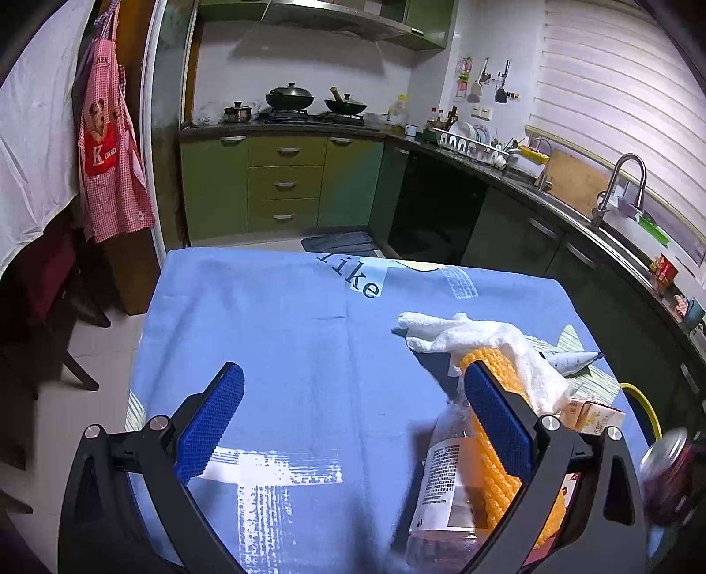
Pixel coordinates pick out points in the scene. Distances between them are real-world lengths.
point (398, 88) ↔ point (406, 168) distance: 106.3 centimeters
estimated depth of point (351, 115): 163.0 centimeters
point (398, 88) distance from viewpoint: 181.5 centimeters
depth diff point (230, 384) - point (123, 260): -77.3 centimeters
